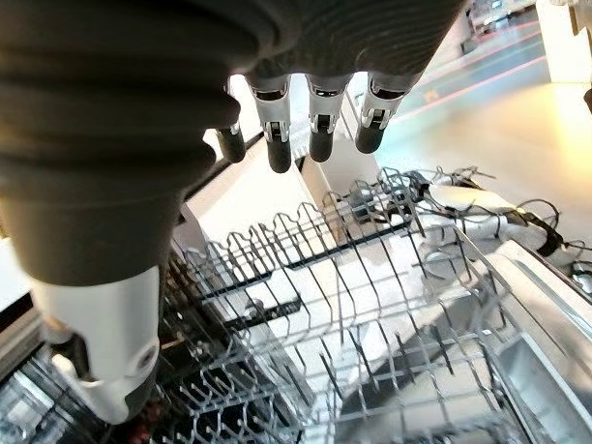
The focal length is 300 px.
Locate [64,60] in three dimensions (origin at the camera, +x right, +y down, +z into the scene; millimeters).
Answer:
(-32, -22, 42)

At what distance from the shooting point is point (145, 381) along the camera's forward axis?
0.303 ft

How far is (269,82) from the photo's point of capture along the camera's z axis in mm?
129

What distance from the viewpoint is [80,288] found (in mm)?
63

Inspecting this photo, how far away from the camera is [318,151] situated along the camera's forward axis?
20.4 centimetres

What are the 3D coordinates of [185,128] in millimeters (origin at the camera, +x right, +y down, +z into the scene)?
(-21, -18, 59)

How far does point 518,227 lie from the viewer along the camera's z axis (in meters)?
0.849

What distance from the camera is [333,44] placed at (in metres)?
0.080

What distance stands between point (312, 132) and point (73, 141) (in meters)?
0.154

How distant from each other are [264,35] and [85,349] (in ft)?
0.266

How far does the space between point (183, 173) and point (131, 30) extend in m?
0.025

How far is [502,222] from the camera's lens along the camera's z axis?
846 millimetres

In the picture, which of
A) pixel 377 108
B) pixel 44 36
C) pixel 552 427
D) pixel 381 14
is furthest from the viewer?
pixel 552 427

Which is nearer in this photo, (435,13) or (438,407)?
(435,13)

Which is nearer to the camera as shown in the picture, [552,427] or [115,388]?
[115,388]

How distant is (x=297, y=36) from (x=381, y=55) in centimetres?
2.6

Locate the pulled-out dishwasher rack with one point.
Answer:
(373, 306)

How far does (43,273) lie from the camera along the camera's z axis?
0.060m
